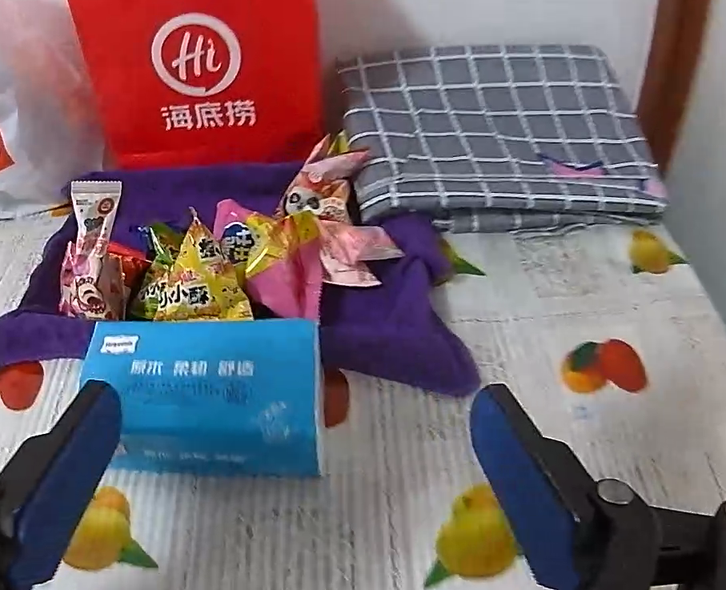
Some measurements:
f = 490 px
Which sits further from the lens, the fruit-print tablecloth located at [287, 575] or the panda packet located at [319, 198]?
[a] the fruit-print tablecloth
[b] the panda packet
b
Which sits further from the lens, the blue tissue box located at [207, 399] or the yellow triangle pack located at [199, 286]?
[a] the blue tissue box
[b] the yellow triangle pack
b
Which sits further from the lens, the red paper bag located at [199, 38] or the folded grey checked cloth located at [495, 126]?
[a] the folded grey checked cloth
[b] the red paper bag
a
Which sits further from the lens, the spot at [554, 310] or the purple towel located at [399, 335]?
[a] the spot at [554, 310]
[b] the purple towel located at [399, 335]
a
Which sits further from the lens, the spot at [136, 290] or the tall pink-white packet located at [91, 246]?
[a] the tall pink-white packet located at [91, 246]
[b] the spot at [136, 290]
b
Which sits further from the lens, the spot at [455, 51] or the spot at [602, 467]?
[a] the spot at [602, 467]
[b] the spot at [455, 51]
b
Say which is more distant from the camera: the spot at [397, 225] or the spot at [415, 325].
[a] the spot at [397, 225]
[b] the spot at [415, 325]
a
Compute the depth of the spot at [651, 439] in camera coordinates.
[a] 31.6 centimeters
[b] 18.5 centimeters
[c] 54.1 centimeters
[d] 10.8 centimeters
a
